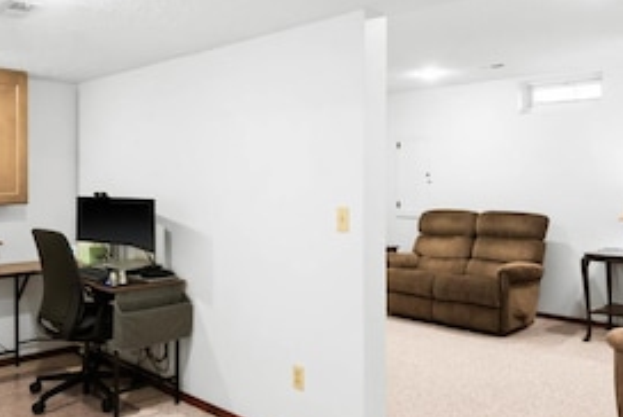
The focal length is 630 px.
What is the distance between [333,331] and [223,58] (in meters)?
1.74

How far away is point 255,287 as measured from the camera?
352cm

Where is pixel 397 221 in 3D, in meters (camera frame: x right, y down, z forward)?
(0.99, 0.15, 7.38)

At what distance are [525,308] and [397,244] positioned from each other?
1.93 m

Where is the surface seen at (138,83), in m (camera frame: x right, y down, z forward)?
(-1.24, -0.89, 4.45)

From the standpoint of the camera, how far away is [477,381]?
4.33 meters

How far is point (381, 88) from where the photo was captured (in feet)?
10.0

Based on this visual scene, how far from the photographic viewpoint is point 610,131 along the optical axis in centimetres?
581

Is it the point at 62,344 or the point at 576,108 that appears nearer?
the point at 62,344

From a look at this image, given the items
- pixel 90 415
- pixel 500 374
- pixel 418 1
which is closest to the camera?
pixel 418 1

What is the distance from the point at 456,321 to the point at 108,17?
4.04m

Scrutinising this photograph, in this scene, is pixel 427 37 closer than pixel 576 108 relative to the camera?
Yes

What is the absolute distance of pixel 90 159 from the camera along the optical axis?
4.98 meters

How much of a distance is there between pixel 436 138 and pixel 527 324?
2.25 meters

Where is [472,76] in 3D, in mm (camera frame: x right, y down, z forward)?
(1594, -1310, 6341)

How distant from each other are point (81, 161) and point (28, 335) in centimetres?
145

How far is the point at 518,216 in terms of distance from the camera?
20.2 ft

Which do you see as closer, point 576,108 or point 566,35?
point 566,35

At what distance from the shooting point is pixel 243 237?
3583 mm

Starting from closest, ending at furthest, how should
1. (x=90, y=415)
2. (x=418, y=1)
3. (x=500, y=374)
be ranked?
(x=418, y=1) → (x=90, y=415) → (x=500, y=374)

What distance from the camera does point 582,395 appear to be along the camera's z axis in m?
4.07

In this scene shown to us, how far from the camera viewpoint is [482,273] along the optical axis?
5768 millimetres

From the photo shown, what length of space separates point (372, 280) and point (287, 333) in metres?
0.61
